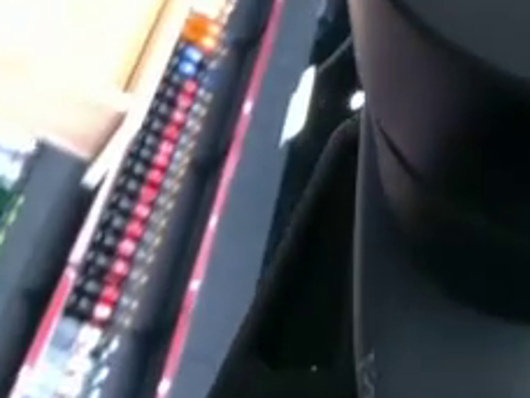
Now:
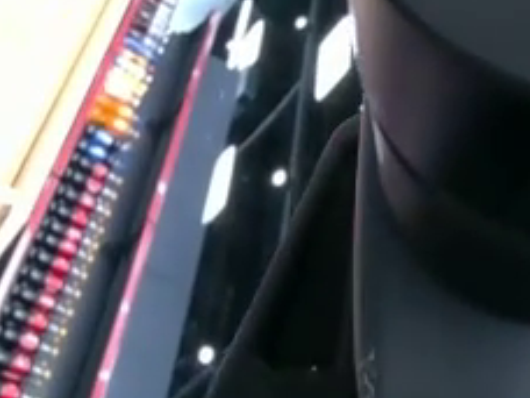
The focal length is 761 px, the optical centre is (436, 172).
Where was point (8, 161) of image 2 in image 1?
[118, 67]
